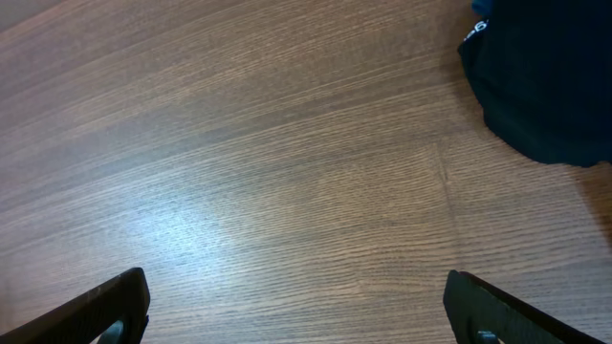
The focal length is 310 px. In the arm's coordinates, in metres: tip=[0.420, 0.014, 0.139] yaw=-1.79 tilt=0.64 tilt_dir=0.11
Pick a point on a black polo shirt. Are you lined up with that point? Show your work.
Black polo shirt: pixel (550, 80)
Spot straight below the gripper: (349, 248)
Gap right in the picture ≈ 0.134 m
Gap up in the picture ≈ 0.111 m
Picture right, in the arm's axes = (cos(yaw), sin(yaw)) = (cos(-1.79), sin(-1.79)) = (-0.217, -0.976)
Picture up, in the arm's axes = (-sin(yaw), cos(yaw)) = (0.976, -0.217)
Move = gap right * picture right + gap up * picture up = 0.134 * (-0.217, -0.976) + 0.111 * (0.976, -0.217) = (0.079, -0.155) m
Goal = tip + move = (0.420, 0.014) + (0.079, -0.155) = (0.499, -0.141) m
Length of the move = sqrt(0.079^2 + (-0.155)^2) = 0.174 m
Lined up (within 0.02 m)? 0.174 >= 0.02, so no
